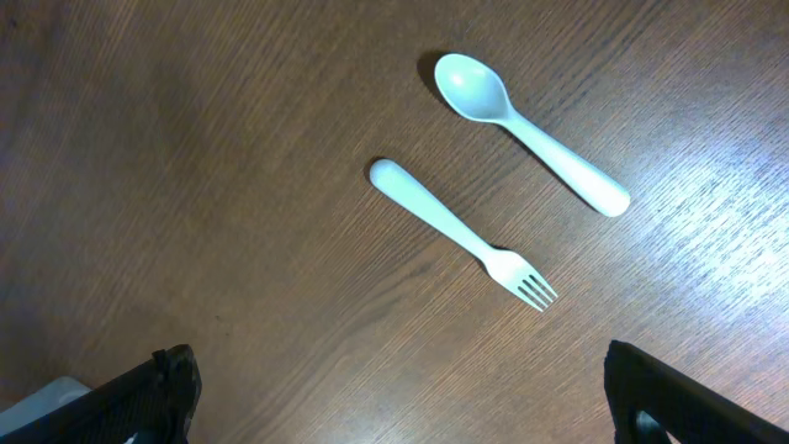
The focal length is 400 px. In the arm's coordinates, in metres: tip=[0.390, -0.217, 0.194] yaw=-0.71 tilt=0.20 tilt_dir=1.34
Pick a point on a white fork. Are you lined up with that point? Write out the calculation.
White fork: at (508, 267)
Spot straight below the gripper: (419, 202)
Error right in the picture: about 0.065 m
Error up in the picture: about -0.047 m
Picture right, in the arm's axes = (cos(yaw), sin(yaw)) = (cos(-0.71), sin(-0.71)) = (0.758, -0.652)
Picture up, in the arm's axes = (-sin(yaw), cos(yaw)) = (0.652, 0.758)
Move = error right * picture right + error up * picture up = 0.065 * (0.758, -0.652) + (-0.047) * (0.652, 0.758) = (0.019, -0.078) m
New position = tip + move = (0.390, -0.217) + (0.019, -0.078) = (0.409, -0.295) m
Length of the move = sqrt(0.019^2 + (-0.078)^2) = 0.080 m
Lined up (within 0.02 m)? 0.080 >= 0.02, so no
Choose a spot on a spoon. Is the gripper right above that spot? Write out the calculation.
Spoon: at (470, 84)
Spot straight below the gripper: (419, 202)
Error right in the picture: about 0.032 m
Error up in the picture: about 0.080 m
Picture right, in the arm's axes = (cos(yaw), sin(yaw)) = (cos(-0.71), sin(-0.71)) = (0.758, -0.652)
Picture up, in the arm's axes = (-sin(yaw), cos(yaw)) = (0.652, 0.758)
Move = error right * picture right + error up * picture up = 0.032 * (0.758, -0.652) + 0.080 * (0.652, 0.758) = (0.076, 0.040) m
New position = tip + move = (0.390, -0.217) + (0.076, 0.040) = (0.466, -0.177) m
Length of the move = sqrt(0.076^2 + 0.040^2) = 0.086 m
Lined up (within 0.02 m)? 0.086 >= 0.02, so no
